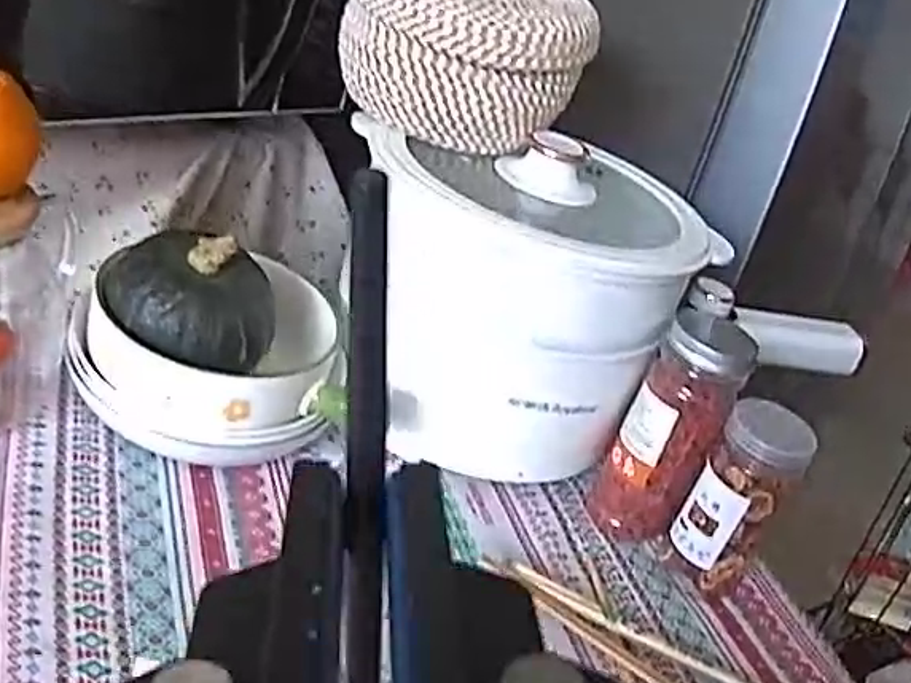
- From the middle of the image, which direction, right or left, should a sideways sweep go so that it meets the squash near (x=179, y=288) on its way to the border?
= left
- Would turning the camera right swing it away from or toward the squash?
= away from
